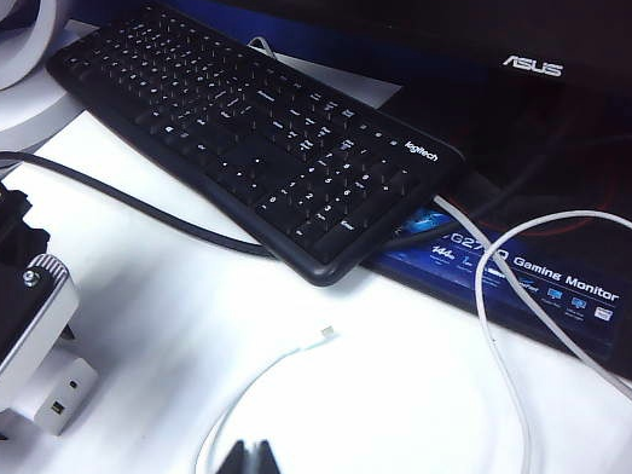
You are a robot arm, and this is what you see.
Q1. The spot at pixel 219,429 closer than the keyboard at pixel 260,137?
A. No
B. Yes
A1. B

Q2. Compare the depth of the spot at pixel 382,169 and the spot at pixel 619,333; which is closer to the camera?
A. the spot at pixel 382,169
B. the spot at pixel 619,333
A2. B

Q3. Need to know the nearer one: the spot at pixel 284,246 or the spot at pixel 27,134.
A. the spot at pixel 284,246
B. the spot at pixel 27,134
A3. A

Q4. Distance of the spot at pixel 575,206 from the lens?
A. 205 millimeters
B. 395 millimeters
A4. B

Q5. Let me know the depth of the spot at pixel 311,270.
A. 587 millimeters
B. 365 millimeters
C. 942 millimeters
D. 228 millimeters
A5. B

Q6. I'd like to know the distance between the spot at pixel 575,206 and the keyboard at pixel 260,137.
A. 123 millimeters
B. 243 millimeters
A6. B

